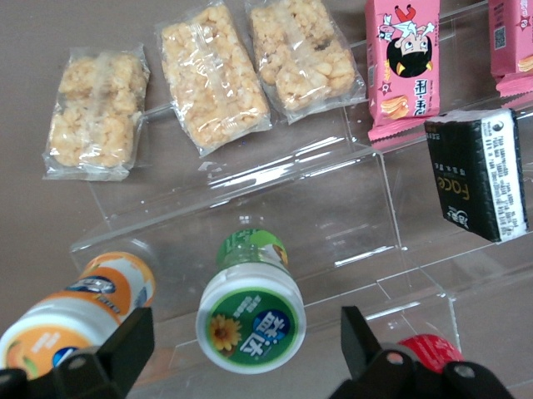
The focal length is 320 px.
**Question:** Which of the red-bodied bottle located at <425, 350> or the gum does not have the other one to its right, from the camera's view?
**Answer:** the red-bodied bottle

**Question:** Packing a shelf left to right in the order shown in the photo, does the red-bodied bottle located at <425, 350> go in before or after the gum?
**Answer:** after

